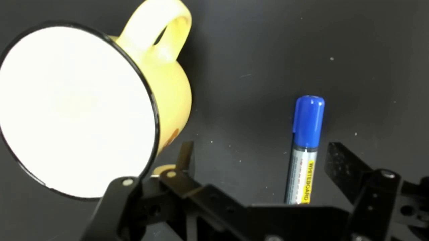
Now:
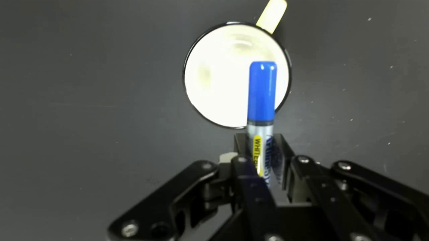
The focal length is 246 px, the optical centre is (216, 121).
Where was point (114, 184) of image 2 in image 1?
out of view
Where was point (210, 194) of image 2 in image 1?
on the gripper
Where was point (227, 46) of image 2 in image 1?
[57, 62]
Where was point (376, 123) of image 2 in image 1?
hidden
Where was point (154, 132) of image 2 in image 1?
hidden
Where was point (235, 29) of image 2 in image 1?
[67, 37]
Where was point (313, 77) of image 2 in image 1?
[245, 126]
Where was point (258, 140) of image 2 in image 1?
moved
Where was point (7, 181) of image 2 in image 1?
out of view
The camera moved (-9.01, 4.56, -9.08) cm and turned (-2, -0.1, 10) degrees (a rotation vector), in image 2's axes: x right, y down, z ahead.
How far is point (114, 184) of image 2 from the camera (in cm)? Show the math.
In image 1: out of view, so can't triangulate
Estimated depth: about 37.1 cm
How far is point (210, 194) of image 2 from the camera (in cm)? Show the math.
In image 1: it moves with the camera, so can't triangulate
Estimated depth: about 11.9 cm
